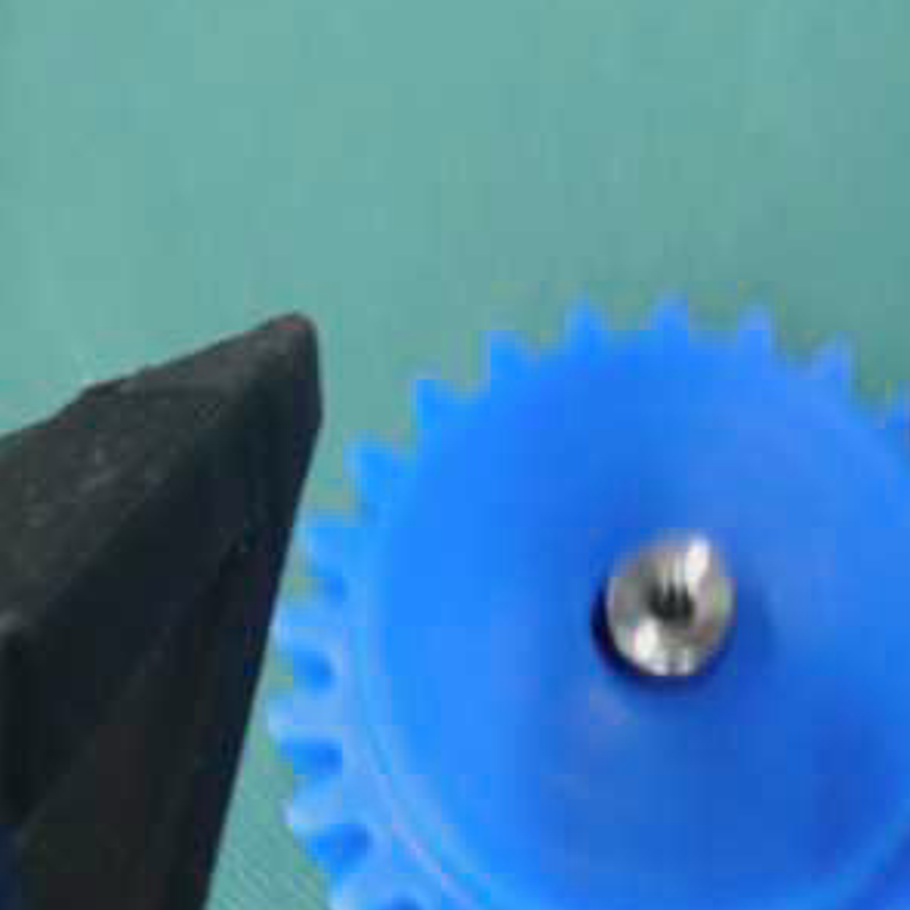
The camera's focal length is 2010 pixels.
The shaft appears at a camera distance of 19 centimetres.
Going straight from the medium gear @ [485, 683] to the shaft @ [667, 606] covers 2 centimetres.
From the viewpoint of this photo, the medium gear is 19 centimetres away.
